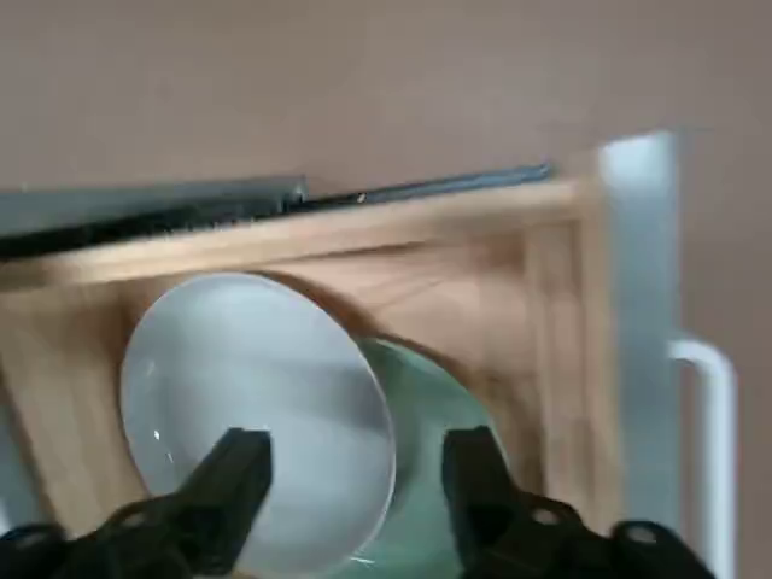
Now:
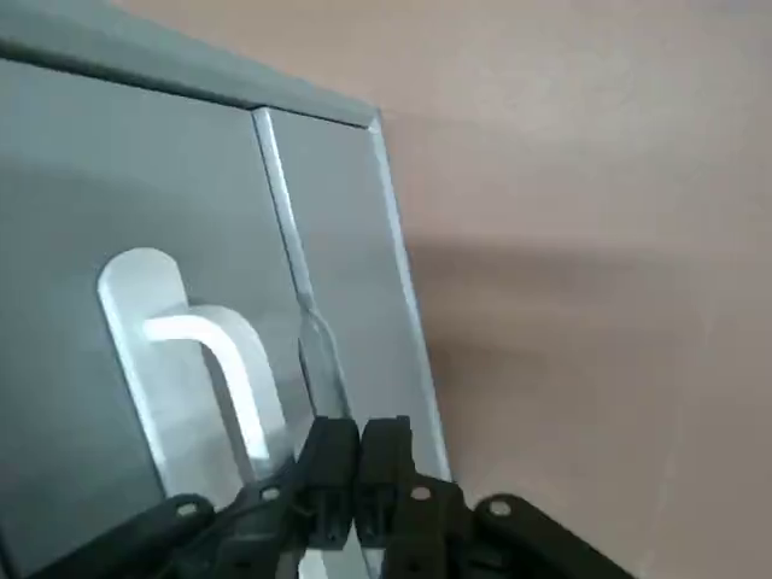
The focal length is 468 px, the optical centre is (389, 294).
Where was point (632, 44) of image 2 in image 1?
[487, 150]
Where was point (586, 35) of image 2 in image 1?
[455, 140]
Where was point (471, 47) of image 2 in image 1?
[371, 140]
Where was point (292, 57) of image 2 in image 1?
[232, 133]
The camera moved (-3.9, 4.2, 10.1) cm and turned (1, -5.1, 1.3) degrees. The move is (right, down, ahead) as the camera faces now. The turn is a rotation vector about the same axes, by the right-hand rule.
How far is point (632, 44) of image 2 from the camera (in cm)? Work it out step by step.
In image 1: (487, 150)
Lens distortion: small
Corrected for the turn = (487, 150) rotated by (-1, 5.1, -1.3) degrees = (527, 153)
Shift in y = 153 - 44 = 109 px
Pixels from centre = 153 - 294 = -141 px
Depth = (focal length × move down - pixels from centre × move ahead) / shift = (468 × 4.2 - (-141) × 10.1) / 109 = (1965.6 - (-1424.1)) / 109 = 3389.7 / 109 = 31.1 cm
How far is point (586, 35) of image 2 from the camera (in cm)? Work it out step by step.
In image 1: (455, 140)
Lens distortion: small
Corrected for the turn = (455, 140) rotated by (-1, 5.1, -1.3) degrees = (494, 145)
Shift in y = 145 - 35 = 110 px
Pixels from centre = 145 - 294 = -149 px
Depth = (focal length × move down - pixels from centre × move ahead) / shift = (468 × 4.2 - (-149) × 10.1) / 110 = (1965.6 - (-1504.9)) / 110 = 3470.5 / 110 = 31.6 cm
